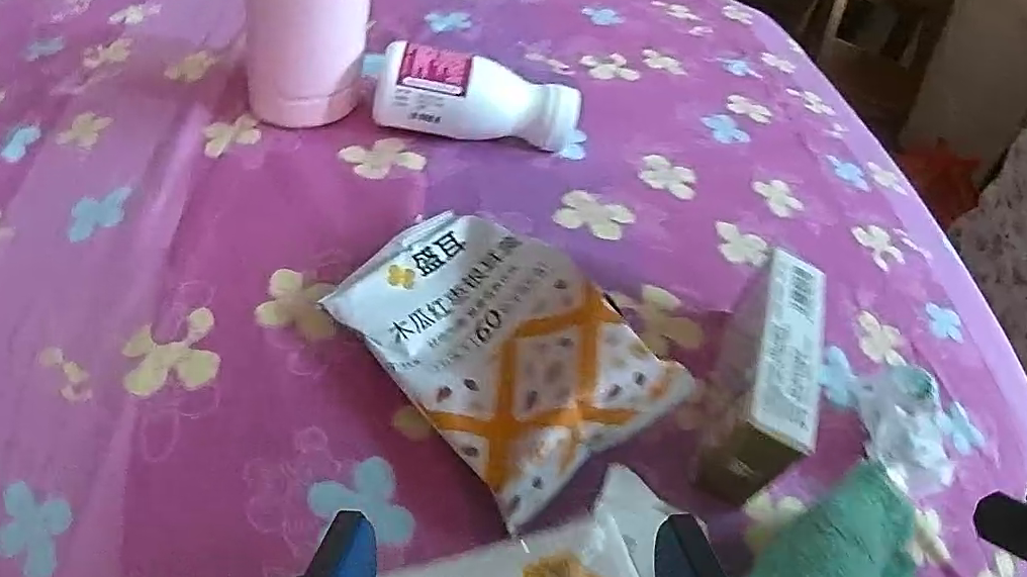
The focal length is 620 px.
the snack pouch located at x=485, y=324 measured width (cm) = 8
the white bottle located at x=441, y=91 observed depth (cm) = 30
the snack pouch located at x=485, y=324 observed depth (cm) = 24
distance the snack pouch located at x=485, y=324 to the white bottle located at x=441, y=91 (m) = 0.14
